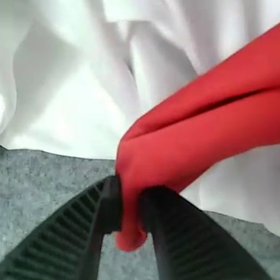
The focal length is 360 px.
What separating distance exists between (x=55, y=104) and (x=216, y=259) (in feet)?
0.364

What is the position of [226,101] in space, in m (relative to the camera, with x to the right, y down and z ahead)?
(0.027, -0.012, 0.110)

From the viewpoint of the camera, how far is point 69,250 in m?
0.094

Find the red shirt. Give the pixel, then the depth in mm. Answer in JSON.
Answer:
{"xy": [270, 109], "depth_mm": 103}

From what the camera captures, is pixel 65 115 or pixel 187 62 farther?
pixel 65 115

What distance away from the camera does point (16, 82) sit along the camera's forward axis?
158 millimetres

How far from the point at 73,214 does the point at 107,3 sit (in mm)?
62

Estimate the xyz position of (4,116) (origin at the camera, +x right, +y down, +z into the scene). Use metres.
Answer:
(-0.059, -0.010, 0.158)

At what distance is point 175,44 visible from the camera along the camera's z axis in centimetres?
11.9

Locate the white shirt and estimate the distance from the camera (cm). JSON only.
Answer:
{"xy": [95, 37], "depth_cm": 10.6}

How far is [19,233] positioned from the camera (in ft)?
0.654

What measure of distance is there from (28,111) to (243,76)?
4.36 inches

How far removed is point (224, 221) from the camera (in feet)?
0.537

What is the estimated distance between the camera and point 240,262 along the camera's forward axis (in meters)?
0.088

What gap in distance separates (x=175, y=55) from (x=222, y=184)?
5.5 centimetres

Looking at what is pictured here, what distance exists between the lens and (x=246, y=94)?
0.107 m

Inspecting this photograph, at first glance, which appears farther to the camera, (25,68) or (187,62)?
(25,68)

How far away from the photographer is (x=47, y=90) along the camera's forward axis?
0.553 ft

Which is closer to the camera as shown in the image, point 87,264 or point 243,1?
point 87,264
